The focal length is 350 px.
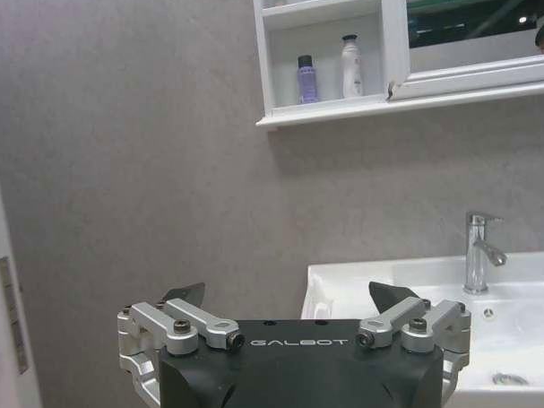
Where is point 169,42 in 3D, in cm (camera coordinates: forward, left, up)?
(88.9, 25.8, 40.8)

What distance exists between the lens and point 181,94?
2.957 ft

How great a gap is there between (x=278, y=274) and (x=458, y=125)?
571 millimetres

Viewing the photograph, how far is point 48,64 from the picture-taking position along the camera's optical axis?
3.090ft

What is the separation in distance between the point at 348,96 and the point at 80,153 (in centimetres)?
72.6

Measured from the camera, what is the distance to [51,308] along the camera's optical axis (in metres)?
1.04

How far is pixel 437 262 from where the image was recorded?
0.85 m

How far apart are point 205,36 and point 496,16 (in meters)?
0.66

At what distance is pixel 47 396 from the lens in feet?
3.48

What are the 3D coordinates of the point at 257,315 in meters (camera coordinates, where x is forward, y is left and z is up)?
(0.961, 0.039, -0.304)

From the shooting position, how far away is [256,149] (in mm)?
891

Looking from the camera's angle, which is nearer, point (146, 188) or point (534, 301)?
point (534, 301)

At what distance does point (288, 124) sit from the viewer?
760mm

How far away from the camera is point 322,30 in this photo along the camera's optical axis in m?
0.83

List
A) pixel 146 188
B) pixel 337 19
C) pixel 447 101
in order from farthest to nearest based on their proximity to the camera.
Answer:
pixel 146 188
pixel 337 19
pixel 447 101

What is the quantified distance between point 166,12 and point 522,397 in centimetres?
102.7

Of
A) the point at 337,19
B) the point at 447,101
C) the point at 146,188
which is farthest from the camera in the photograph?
the point at 146,188

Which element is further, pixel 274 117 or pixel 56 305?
pixel 56 305

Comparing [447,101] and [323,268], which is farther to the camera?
[323,268]

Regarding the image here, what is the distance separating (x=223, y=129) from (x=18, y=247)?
71.2cm

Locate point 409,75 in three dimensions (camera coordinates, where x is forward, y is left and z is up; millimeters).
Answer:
(721, -280, 262)

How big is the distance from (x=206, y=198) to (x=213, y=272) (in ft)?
0.66

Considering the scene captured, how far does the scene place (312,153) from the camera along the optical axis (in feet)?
2.87
